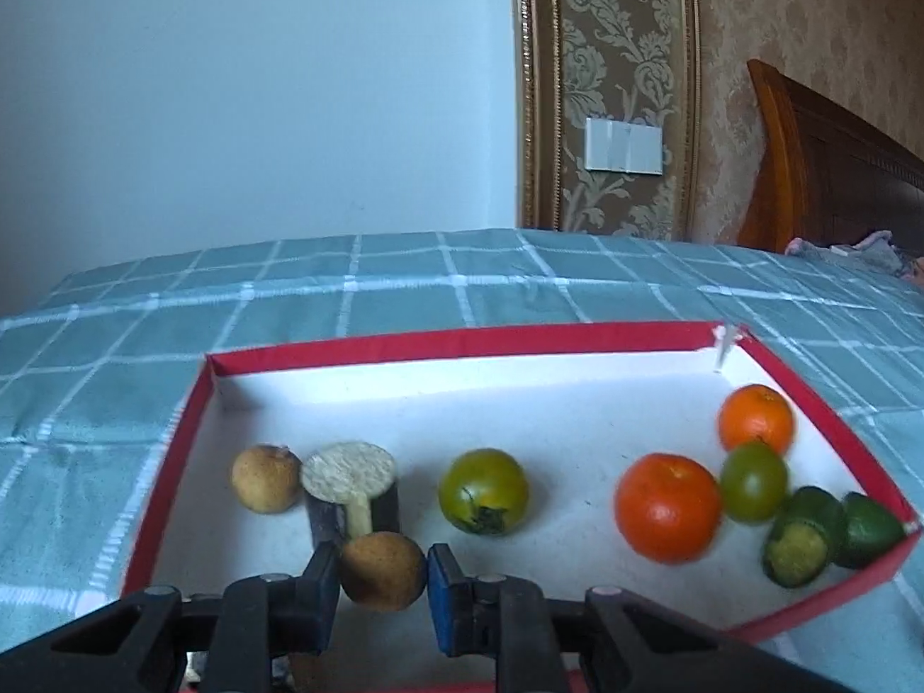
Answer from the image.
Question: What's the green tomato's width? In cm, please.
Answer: 3.4

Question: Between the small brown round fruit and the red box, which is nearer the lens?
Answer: small brown round fruit

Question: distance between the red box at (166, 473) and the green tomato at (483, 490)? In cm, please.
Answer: 12.2

